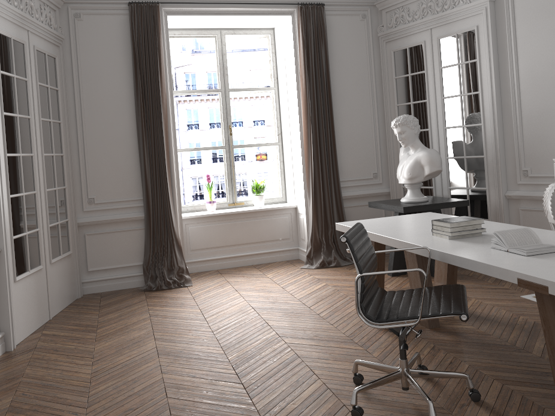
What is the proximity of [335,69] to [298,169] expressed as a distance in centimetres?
132

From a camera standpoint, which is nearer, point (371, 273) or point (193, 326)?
point (371, 273)

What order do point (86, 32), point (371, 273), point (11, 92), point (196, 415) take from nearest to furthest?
point (371, 273) → point (196, 415) → point (11, 92) → point (86, 32)

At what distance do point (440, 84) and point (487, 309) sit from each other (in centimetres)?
261

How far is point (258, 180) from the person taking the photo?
9832 mm

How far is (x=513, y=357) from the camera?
339cm

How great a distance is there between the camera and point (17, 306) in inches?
169

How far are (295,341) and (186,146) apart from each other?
243 inches

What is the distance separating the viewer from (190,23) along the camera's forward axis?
6.25 m

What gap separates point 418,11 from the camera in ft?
19.4

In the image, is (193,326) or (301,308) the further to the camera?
(301,308)

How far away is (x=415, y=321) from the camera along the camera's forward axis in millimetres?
2598

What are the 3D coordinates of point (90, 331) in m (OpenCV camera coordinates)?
(-1.55, 1.02, 4.49)

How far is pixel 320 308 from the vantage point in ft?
15.3

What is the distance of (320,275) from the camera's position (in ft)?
19.2

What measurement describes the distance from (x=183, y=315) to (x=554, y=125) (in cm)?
378

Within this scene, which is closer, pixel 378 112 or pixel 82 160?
pixel 82 160

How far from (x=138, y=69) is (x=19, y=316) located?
2.77 metres

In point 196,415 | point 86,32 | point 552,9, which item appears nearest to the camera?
point 196,415

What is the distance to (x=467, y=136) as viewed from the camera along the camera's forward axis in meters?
5.61

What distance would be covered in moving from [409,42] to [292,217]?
8.39 feet

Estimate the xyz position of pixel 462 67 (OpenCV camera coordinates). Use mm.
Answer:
(1968, -1486, 5534)

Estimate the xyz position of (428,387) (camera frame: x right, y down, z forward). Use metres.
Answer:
(0.84, 0.99, 3.07)
